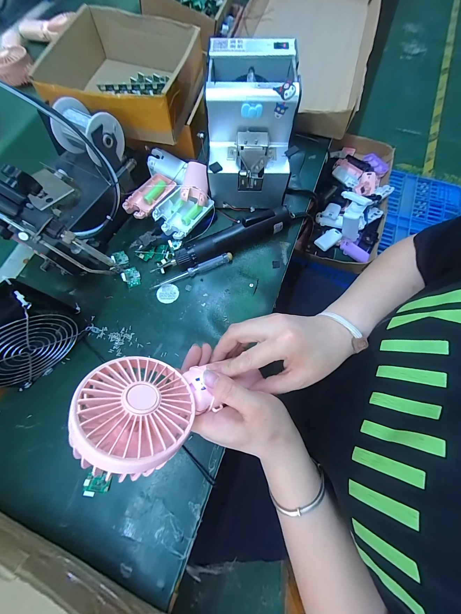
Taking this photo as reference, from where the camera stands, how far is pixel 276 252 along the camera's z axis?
39.0cm

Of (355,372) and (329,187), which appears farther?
(329,187)

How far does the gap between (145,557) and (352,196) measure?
36.30 inches

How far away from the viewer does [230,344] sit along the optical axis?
24.9cm

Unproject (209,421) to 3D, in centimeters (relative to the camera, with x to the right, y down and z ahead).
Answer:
(-1.9, 10.4, 21.2)

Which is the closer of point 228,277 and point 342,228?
point 228,277

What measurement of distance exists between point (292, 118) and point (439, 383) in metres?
0.360

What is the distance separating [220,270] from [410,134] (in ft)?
5.950

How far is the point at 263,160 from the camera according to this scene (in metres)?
0.338

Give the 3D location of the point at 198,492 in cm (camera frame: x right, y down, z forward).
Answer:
(-3.9, 23.1, 29.0)

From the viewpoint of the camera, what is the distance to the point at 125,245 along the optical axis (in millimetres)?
398

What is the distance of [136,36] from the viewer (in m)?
0.396

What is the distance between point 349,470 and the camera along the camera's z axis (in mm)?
197

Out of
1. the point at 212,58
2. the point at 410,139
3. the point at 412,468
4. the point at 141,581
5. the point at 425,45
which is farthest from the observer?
the point at 425,45

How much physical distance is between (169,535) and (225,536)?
0.232m

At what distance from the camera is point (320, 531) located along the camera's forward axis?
0.743 ft

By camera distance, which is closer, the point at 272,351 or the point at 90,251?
the point at 272,351

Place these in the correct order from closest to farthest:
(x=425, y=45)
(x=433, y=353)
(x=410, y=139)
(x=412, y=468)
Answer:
(x=412, y=468)
(x=433, y=353)
(x=410, y=139)
(x=425, y=45)

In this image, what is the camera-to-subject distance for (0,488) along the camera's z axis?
284 mm

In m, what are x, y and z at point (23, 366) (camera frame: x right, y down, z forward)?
(-0.260, 0.075, 0.292)

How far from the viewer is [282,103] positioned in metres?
0.306

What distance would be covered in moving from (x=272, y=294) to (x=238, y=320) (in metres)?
0.070

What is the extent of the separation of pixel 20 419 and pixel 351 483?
16.00 inches
